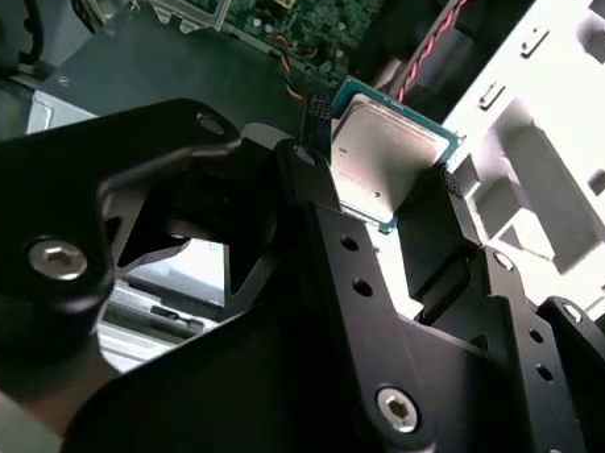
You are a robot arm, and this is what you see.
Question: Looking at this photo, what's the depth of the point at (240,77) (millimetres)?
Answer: 303 millimetres

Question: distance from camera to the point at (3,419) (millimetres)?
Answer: 64 millimetres

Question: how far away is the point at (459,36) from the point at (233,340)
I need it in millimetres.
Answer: 155 millimetres

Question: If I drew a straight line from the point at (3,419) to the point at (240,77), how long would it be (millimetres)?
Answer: 262 millimetres

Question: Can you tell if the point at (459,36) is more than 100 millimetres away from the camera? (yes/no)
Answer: yes

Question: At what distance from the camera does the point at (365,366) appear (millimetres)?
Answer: 69 millimetres

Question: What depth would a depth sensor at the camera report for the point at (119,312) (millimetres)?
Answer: 267 millimetres

